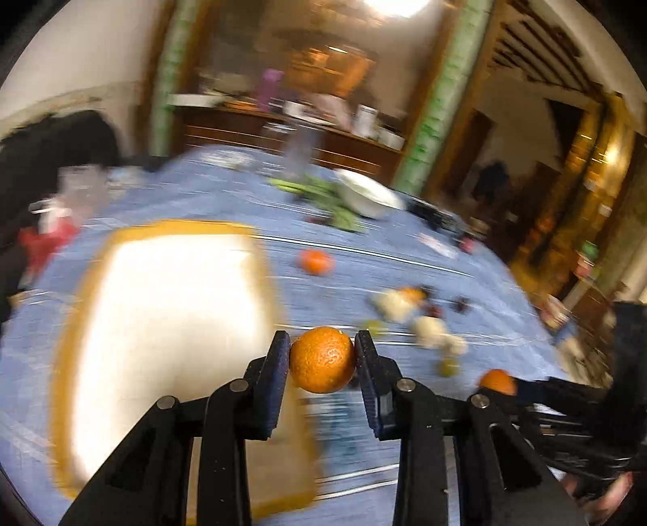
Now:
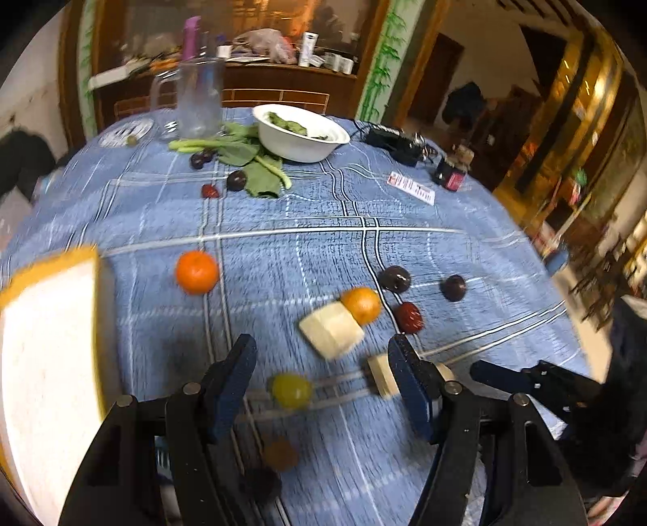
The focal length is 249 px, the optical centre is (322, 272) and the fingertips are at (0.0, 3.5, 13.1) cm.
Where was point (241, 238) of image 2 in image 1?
[336, 250]
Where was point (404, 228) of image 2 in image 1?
[433, 266]
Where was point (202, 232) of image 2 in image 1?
[311, 240]
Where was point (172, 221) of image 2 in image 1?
[289, 230]
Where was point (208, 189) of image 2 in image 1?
[308, 218]
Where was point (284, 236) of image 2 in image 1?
[360, 255]
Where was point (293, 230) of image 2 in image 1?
[366, 253]
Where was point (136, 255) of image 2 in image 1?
[266, 242]
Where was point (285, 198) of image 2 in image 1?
[358, 234]
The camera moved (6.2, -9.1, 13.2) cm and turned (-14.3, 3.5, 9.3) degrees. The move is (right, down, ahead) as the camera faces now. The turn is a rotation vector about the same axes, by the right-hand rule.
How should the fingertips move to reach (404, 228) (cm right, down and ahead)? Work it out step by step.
In image 1: (433, 266)
Lens distortion: small
Corrected for the turn = (433, 266) rotated by (14.3, -3.5, -9.3) degrees = (412, 186)
Shift in y = 186 - 228 = -42 px
Pixels from centre = 186 - 272 = -86 px
Depth = (focal length * move down - pixels from centre * move ahead) / shift = (249 * (-9.1) - (-86) * 13.2) / (-42) = (-2265.9 - (-1135.2)) / (-42) = -1130.7 / (-42) = 26.9 cm
Right of the camera ~ 9.3 cm
Down from the camera ~ -5.0 cm
From the fingertips = (right, down, depth) - fingertips = (9.3, -5.0, 26.9) - (0.0, 3.5, 13.1) = (9.3, -8.5, 13.8) cm
If I closed now, would that point be between the fingertips? no
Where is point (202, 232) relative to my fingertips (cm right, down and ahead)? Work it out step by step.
In image 1: (311, 240)
Lens distortion: too large to triangulate
Depth ~ 20.8 cm
Right of the camera ~ -11.0 cm
Down from the camera ~ -3.7 cm
From the fingertips = (right, down, depth) - fingertips = (-11.0, -3.7, 20.8) - (0.0, 3.5, 13.1) = (-11.0, -7.2, 7.7) cm
If I closed now, would that point be between the fingertips? no
